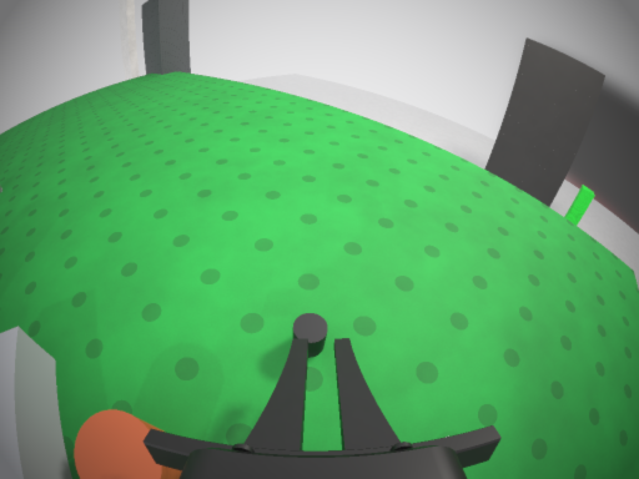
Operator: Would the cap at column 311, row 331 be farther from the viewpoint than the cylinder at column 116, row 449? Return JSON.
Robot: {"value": true}
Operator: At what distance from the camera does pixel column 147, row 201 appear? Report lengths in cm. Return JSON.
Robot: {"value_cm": 22.1}
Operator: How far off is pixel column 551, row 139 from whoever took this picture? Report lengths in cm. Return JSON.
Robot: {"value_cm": 115.7}
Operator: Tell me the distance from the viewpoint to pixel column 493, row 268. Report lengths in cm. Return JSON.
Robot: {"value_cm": 19.4}
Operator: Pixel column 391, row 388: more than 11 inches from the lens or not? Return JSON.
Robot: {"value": false}
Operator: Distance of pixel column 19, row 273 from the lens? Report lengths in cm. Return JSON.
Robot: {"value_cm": 13.9}
